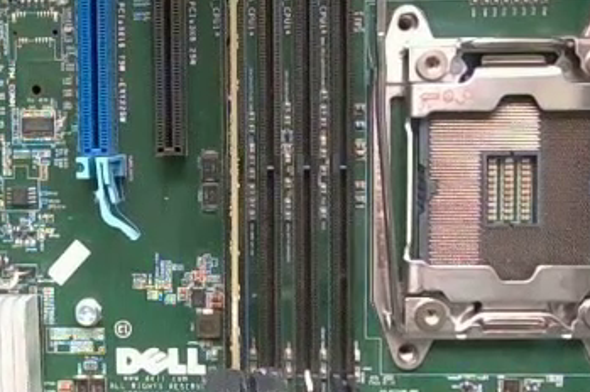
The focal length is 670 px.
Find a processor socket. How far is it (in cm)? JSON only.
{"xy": [514, 190], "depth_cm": 18.7}
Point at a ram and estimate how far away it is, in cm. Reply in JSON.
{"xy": [234, 105], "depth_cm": 18.3}
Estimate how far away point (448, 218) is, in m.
0.187
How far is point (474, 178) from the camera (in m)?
0.187
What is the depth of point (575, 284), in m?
0.183
